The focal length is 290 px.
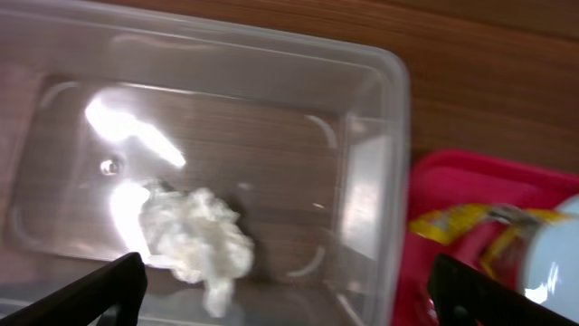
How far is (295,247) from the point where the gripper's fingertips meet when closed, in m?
0.172

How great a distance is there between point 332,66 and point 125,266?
0.172 metres

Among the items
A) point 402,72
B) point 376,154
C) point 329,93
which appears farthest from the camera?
point 329,93

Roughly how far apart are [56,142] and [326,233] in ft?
0.848

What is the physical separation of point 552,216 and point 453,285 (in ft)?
0.845

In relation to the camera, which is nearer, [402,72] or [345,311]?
[402,72]

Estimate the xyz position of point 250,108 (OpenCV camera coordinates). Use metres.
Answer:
(-0.038, -0.053, 0.279)

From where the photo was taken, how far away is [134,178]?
0.865 ft

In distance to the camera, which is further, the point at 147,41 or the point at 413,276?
the point at 413,276

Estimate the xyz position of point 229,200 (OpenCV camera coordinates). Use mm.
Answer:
(-55, 33, 265)

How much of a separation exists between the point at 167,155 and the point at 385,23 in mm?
250

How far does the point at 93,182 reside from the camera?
0.261 meters

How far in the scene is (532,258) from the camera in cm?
25.7

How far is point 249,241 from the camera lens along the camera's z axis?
23.8 centimetres

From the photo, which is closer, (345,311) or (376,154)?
(376,154)

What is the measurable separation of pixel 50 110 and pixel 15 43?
0.062 meters

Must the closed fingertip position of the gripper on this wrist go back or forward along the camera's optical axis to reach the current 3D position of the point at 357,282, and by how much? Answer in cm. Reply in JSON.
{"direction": "forward", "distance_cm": 11.6}

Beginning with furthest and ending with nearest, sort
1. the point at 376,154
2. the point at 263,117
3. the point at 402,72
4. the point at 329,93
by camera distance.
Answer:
the point at 263,117, the point at 329,93, the point at 376,154, the point at 402,72

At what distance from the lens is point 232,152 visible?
0.272 m

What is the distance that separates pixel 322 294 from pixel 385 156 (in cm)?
14.2

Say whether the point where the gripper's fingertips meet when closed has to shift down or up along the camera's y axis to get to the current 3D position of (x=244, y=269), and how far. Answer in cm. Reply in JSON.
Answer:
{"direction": "down", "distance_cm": 4.7}

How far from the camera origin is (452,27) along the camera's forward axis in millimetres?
300

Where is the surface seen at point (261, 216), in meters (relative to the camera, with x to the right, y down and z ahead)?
(-0.027, 0.048, 0.265)

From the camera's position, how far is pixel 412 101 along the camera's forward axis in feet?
0.940

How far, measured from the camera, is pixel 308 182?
271 mm

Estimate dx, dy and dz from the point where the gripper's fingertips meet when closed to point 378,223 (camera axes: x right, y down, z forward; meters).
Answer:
(0.058, 0.004, 0.093)

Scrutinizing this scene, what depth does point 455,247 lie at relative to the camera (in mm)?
267
